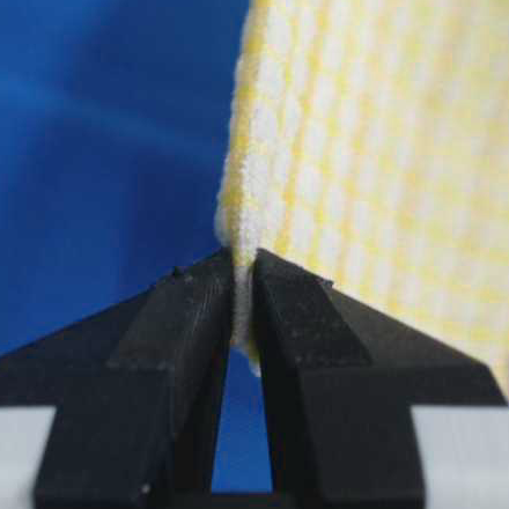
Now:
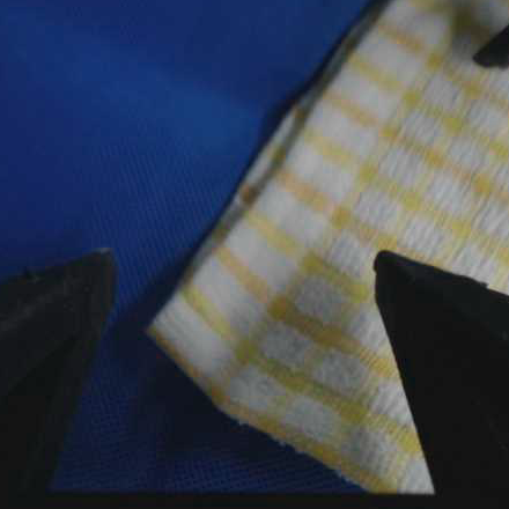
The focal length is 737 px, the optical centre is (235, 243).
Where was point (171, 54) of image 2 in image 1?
out of view
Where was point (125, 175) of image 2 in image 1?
out of view
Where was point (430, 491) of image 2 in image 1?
on the gripper
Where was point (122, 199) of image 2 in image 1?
out of view
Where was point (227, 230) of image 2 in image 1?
out of view
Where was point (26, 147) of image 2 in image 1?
out of view
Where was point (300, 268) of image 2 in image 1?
out of view
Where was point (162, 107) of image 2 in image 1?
out of view
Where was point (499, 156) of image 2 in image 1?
out of view
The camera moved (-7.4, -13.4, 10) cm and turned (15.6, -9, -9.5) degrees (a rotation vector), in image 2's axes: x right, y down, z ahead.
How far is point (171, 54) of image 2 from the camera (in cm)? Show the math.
Match in image 1: out of view, so can't triangulate
Depth ≈ 19.7 cm
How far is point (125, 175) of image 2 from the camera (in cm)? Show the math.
Match in image 1: out of view, so can't triangulate
Depth ≈ 18.6 cm
